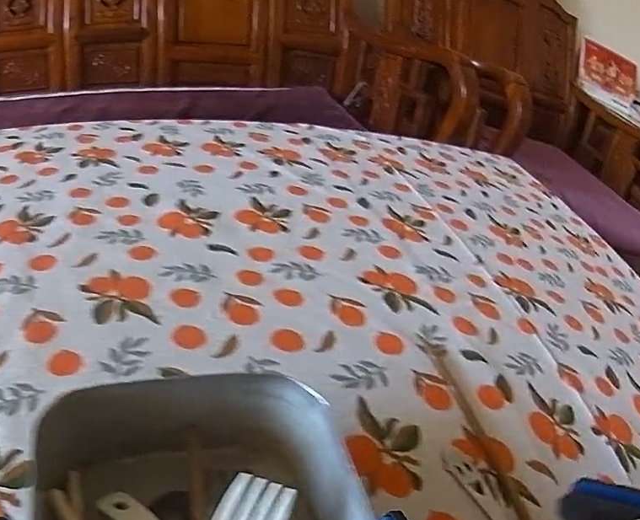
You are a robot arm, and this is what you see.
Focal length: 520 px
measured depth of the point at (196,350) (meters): 0.298
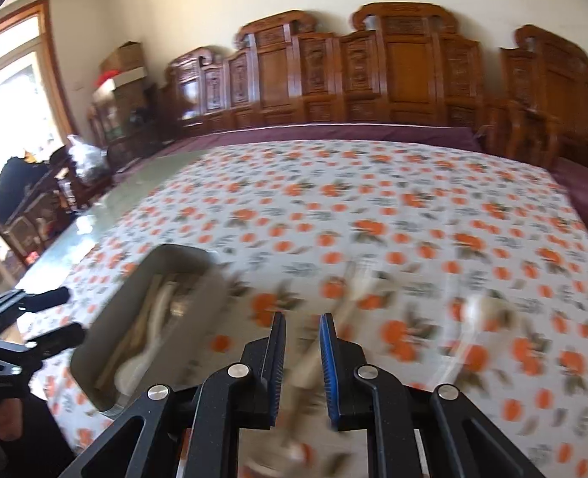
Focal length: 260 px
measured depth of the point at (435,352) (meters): 0.192
